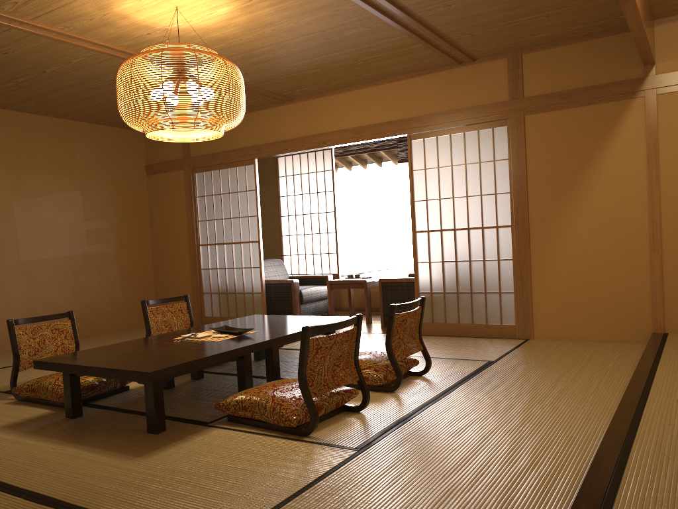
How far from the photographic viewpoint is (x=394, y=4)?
3892mm

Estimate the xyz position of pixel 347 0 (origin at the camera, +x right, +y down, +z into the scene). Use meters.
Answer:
(0.05, -1.72, 3.81)

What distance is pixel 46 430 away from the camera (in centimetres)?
322

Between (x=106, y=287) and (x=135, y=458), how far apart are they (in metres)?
4.76

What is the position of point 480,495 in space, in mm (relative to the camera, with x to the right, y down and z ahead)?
(512, 830, 2127)

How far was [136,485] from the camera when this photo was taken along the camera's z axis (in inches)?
94.3

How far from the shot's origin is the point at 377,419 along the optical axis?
3087 millimetres

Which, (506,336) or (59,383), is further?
(506,336)

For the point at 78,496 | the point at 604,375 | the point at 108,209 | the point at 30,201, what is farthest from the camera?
the point at 108,209

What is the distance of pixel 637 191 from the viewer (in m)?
4.63

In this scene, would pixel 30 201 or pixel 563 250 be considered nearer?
pixel 563 250

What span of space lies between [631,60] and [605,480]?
149 inches

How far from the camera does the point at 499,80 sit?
514 centimetres

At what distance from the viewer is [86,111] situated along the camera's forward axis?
6.32 m

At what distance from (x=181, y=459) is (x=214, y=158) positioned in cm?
485

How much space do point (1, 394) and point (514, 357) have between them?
373 cm

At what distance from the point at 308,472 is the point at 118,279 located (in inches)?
215

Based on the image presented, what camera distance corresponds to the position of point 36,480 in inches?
98.6

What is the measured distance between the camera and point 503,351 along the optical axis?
15.3 feet

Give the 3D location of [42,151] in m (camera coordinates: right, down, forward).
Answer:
(-3.24, -1.25, 6.40)

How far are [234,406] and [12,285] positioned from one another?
13.6 feet

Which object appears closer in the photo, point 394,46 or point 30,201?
point 394,46

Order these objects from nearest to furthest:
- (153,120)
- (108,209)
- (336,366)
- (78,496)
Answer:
(78,496) → (336,366) → (153,120) → (108,209)
